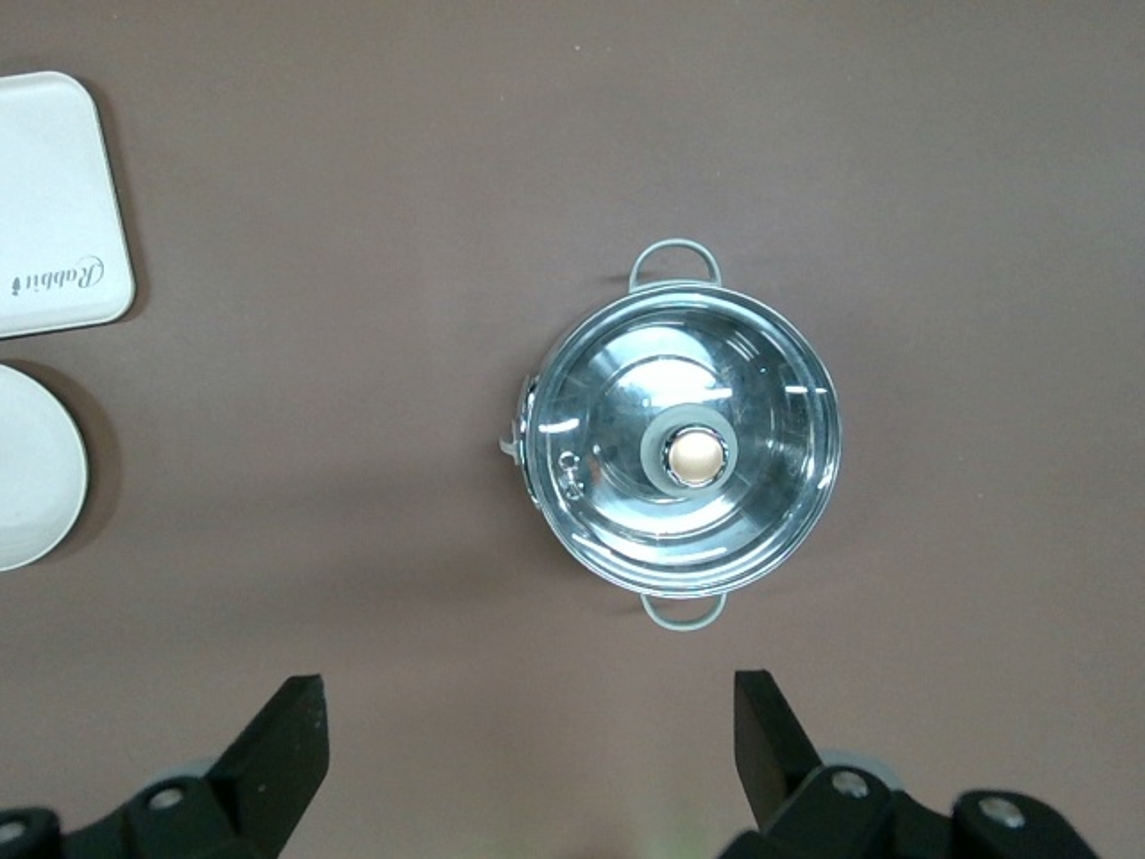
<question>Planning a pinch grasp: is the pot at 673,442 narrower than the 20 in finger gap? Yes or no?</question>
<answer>yes</answer>
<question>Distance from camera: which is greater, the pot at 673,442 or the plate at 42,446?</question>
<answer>the plate</answer>
